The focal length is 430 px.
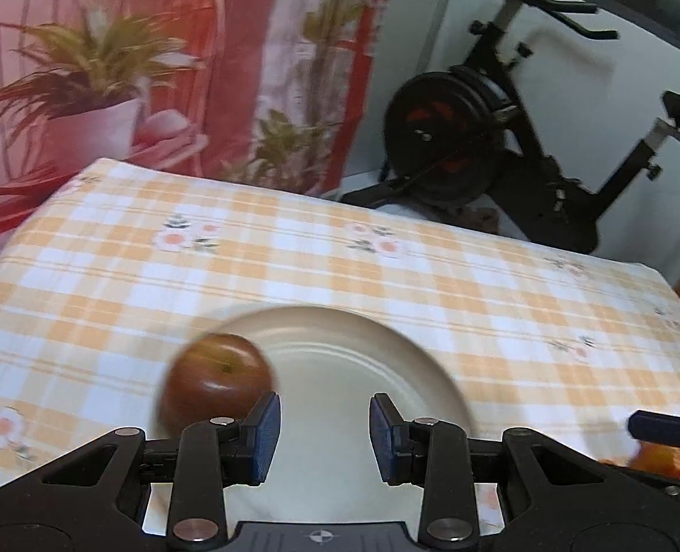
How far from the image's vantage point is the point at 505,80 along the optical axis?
1.177 metres

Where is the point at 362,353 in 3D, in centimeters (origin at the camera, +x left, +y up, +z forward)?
(-1.6, -5.5, 30.6)

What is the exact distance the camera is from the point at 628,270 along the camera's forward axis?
1.886ft

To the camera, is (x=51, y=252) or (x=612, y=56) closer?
(x=51, y=252)

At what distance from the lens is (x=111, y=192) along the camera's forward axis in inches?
16.58

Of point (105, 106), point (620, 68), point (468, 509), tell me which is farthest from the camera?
point (620, 68)

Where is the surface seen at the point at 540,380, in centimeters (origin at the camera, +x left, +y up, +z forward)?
(-17.6, -8.9, 34.1)

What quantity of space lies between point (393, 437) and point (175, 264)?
29.3 centimetres

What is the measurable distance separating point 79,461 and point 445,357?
30.0cm

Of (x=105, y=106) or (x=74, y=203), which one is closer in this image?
(x=74, y=203)

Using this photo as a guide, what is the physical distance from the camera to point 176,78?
1.790 ft

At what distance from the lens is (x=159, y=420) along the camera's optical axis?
0.211m

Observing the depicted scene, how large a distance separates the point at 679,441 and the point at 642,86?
1.410 meters

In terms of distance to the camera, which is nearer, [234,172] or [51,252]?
[51,252]

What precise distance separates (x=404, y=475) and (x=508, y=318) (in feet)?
1.098

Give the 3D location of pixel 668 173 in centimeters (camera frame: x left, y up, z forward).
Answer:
(-110.1, 35.9, 110.8)

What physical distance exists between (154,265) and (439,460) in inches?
12.66

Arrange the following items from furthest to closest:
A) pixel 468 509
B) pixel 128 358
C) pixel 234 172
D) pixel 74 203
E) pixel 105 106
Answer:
pixel 234 172
pixel 105 106
pixel 74 203
pixel 128 358
pixel 468 509

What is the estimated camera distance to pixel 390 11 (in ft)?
4.304

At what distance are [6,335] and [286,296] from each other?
229 mm

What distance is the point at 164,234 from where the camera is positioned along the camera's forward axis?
38.2 centimetres

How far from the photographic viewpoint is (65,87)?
1.318 feet

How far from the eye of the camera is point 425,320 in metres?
0.369
